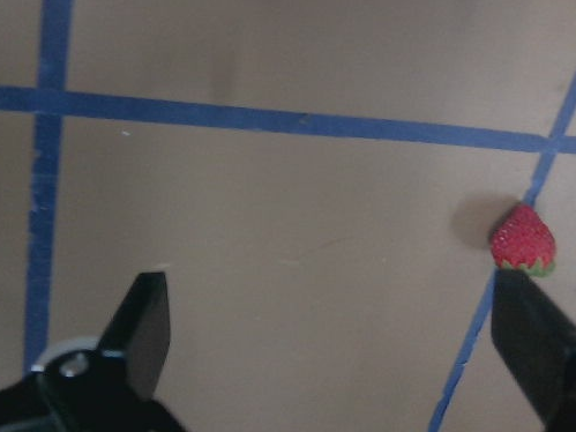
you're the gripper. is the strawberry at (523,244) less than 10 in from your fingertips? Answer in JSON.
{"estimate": true}
